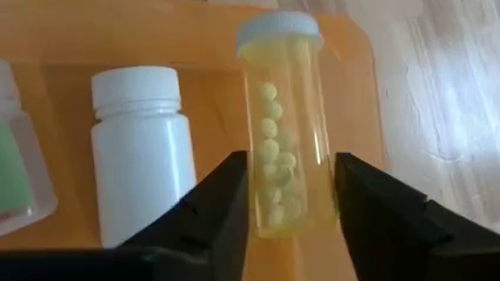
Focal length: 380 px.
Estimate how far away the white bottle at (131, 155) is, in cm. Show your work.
Actual span ≈ 3.8 cm
Opposite edges: (93, 159), (191, 150)
Span in the image = sqrt((191 - 93)^2 + (159 - 150)^2) = 98 px
Distance from the camera = focal length * actual span / span in the image = 380 * 3.8 / 98 = 14.7 cm
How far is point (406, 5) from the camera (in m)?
0.283
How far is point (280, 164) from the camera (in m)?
0.103
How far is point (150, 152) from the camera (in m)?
0.147
